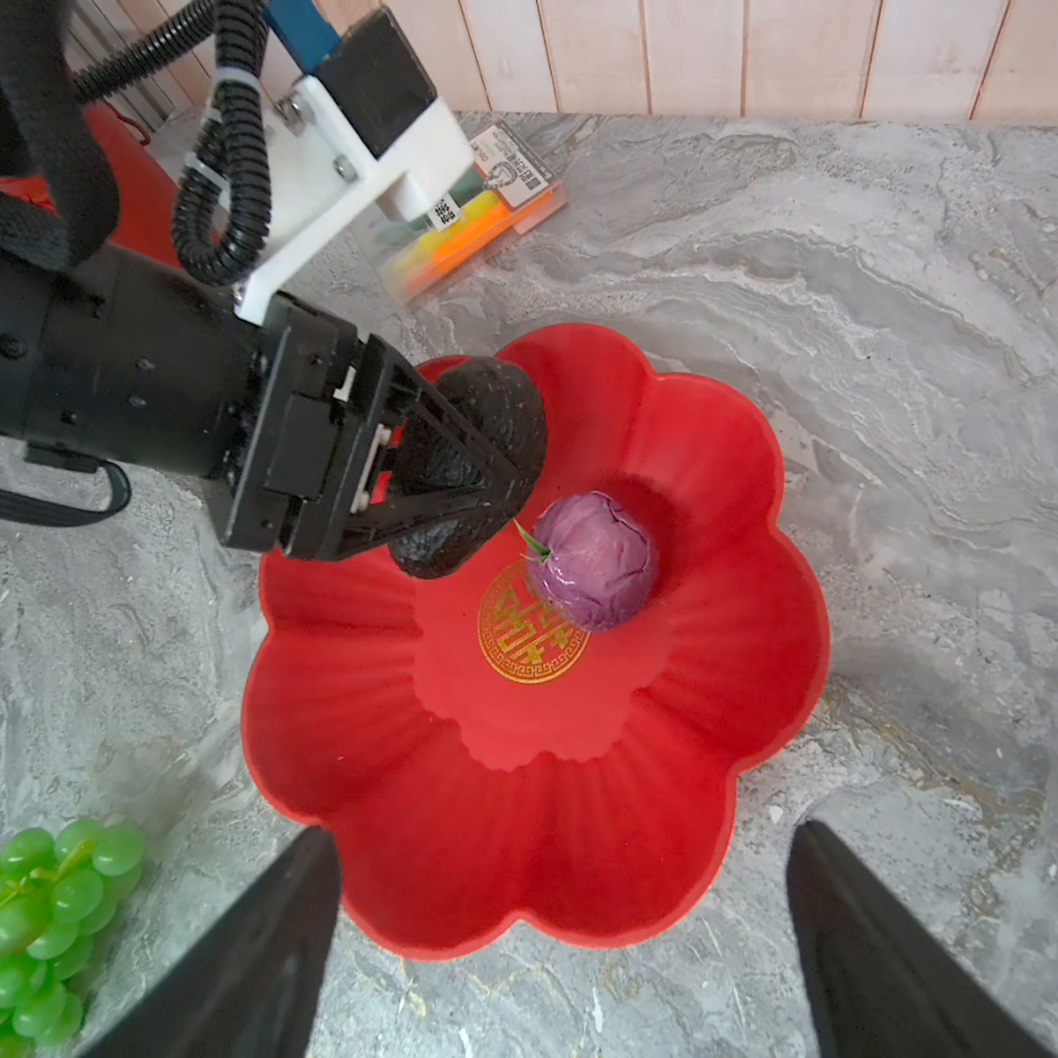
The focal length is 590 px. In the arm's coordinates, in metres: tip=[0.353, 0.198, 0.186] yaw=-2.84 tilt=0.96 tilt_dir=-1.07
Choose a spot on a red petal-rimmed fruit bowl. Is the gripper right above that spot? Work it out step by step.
Red petal-rimmed fruit bowl: at (529, 806)
Spot straight below the gripper: (669, 853)
Error right in the image ≈ -0.061 m
Error up in the image ≈ 0.016 m
Image right, in the arm's axes = (cos(yaw), sin(yaw)) = (cos(-2.84), sin(-2.84)) = (-0.955, -0.297)
Image up, in the arm's axes = (-sin(yaw), cos(yaw)) = (0.297, -0.955)
Move = error right · image right + error up · image up = -0.061 · (-0.955, -0.297) + 0.016 · (0.297, -0.955) = (0.063, 0.003) m
Target = tip + move = (0.353, 0.198) + (0.063, 0.003) = (0.416, 0.201) m
Distance to move = √(0.063² + 0.003²) = 0.063 m
Lined up (within 0.02 m)? 0.063 ≥ 0.02, so no
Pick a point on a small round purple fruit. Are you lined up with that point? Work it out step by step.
Small round purple fruit: at (592, 560)
Spot straight below the gripper: (669, 853)
Error right in the image ≈ -0.023 m
Error up in the image ≈ 0.100 m
Image right, in the arm's axes = (cos(yaw), sin(yaw)) = (cos(-2.84), sin(-2.84)) = (-0.955, -0.297)
Image up, in the arm's axes = (-sin(yaw), cos(yaw)) = (0.297, -0.955)
Move = error right · image right + error up · image up = -0.023 · (-0.955, -0.297) + 0.100 · (0.297, -0.955) = (0.052, -0.089) m
Target = tip + move = (0.353, 0.198) + (0.052, -0.089) = (0.405, 0.109) m
Distance to move = √(0.052² + (-0.089)²) = 0.103 m
Lined up (within 0.02 m)? 0.103 ≥ 0.02, so no
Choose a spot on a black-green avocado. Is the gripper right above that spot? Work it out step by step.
Black-green avocado: at (499, 404)
Spot straight below the gripper: (669, 853)
Error right in the image ≈ -0.049 m
Error up in the image ≈ 0.145 m
Image right, in the arm's axes = (cos(yaw), sin(yaw)) = (cos(-2.84), sin(-2.84)) = (-0.955, -0.297)
Image up, in the arm's axes = (-sin(yaw), cos(yaw)) = (0.297, -0.955)
Move = error right · image right + error up · image up = -0.049 · (-0.955, -0.297) + 0.145 · (0.297, -0.955) = (0.090, -0.124) m
Target = tip + move = (0.353, 0.198) + (0.090, -0.124) = (0.443, 0.074) m
Distance to move = √(0.090² + (-0.124)²) = 0.153 m
Lined up (within 0.02 m)? 0.153 ≥ 0.02, so no
